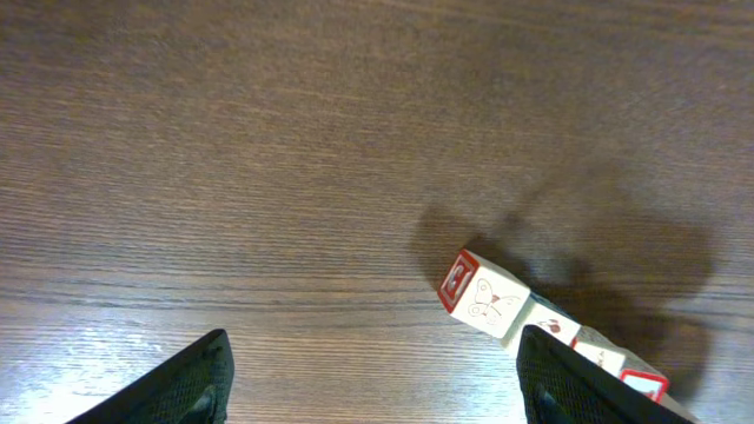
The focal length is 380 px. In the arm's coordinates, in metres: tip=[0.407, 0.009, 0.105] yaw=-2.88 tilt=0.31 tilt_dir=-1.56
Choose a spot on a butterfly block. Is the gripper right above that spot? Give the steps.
Butterfly block: at (483, 295)
Going straight down, the gripper lands at: (360, 242)
Offset right in the picture ≈ 0.059 m
Offset up in the picture ≈ -0.020 m
Picture right, in the arm's axes = (cos(yaw), sin(yaw)) = (cos(-2.88), sin(-2.88)) = (-0.966, -0.259)
Picture up, in the arm's axes = (-sin(yaw), cos(yaw)) = (0.259, -0.966)
Move = offset right · picture right + offset up · picture up = 0.059 · (-0.966, -0.259) + (-0.020) · (0.259, -0.966) = (-0.062, 0.004) m
Goal = tip + move = (0.407, 0.009) + (-0.062, 0.004) = (0.345, 0.013) m
Length of the move = √((-0.062)² + 0.004²) = 0.062 m
Lined up (within 0.02 m)? 0.062 ≥ 0.02, so no
